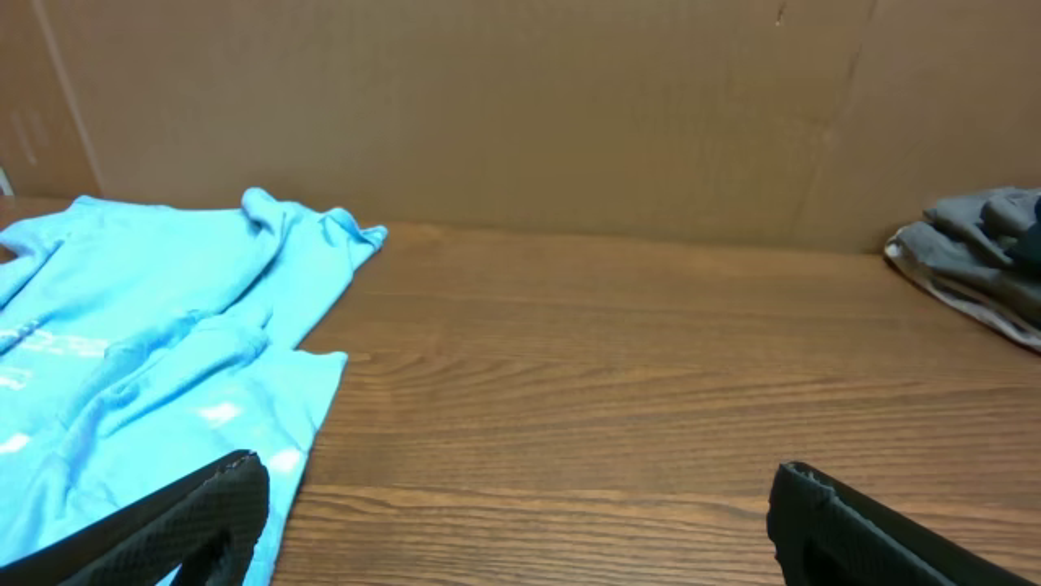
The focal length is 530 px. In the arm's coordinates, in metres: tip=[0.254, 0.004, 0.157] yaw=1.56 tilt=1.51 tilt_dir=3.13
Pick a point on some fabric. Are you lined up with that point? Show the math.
Fabric: pixel (165, 300)
Where the gripper would land if lowered straight down: below the picture
Offset right in the picture ≈ -0.264 m
Offset up in the picture ≈ 0.285 m
Picture right, in the arm's axes = (cos(yaw), sin(yaw)) = (cos(1.56), sin(1.56)) = (0.011, 1.000)
Picture up, in the arm's axes = (-sin(yaw), cos(yaw)) = (-1.000, 0.011)
Move = offset right * picture right + offset up * picture up = -0.264 * (0.011, 1.000) + 0.285 * (-1.000, 0.011) = (-0.288, -0.261) m
Target = tip + move = (0.254, 0.004) + (-0.288, -0.261) = (-0.034, -0.257) m
Distance to move = sqrt((-0.288)^2 + (-0.261)^2) = 0.389 m
Lined up (within 0.02 m)? 0.389 >= 0.02, so no
